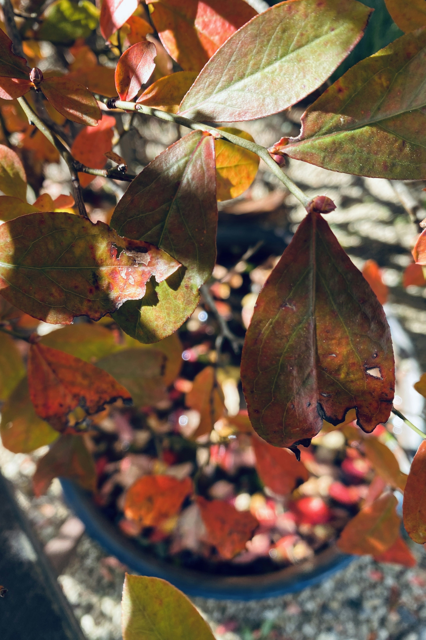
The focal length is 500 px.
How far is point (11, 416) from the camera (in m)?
0.231
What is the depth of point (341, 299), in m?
0.135
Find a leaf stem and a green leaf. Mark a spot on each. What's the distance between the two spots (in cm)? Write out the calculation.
Leaf stem: pixel (216, 134), depth ≈ 13.6 cm
Green leaf: pixel (316, 344), depth ≈ 13.6 cm
Offset across the image ≈ 6.3 cm
Depth offset = 13.6 - 13.6 = 0.0 cm
Straight-line distance = sqrt(offset across the image^2 + depth offset^2) = sqrt(6.3^2 + 0.0^2) = 6.3 cm
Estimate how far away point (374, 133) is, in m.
0.133
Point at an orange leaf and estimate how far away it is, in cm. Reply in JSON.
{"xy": [68, 385], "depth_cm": 20.3}
